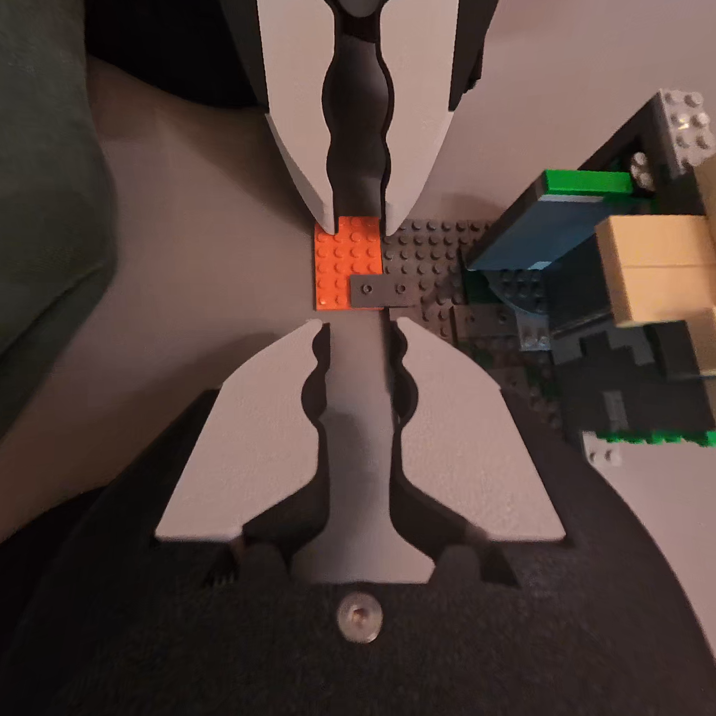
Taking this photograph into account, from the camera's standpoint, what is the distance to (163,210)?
181 mm

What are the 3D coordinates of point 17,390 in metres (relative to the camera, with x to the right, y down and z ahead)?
(-0.136, 0.013, 0.153)

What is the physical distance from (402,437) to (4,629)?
0.150 meters

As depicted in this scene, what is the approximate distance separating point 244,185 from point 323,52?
7.5 centimetres

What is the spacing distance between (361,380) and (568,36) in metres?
0.260

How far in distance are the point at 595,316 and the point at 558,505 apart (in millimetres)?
117

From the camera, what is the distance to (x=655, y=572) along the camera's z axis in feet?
0.192

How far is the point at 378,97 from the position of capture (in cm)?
20.9

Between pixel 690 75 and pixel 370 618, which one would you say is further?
pixel 690 75

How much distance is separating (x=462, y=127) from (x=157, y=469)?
0.229 meters

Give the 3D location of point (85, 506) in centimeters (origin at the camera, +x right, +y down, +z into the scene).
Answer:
(-10.0, 5.5, 14.2)

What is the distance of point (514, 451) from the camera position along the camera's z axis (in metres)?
0.078

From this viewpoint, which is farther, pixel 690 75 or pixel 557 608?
pixel 690 75

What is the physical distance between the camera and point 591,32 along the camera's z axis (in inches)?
9.48

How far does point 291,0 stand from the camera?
4.90 inches

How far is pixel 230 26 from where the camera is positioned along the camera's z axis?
0.129 meters

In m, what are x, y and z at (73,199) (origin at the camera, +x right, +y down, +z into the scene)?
(-0.109, -0.061, 0.144)

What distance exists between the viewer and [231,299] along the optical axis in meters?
0.177

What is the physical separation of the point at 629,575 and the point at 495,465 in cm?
2.5

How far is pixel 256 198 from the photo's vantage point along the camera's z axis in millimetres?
188

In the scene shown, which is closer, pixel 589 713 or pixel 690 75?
pixel 589 713
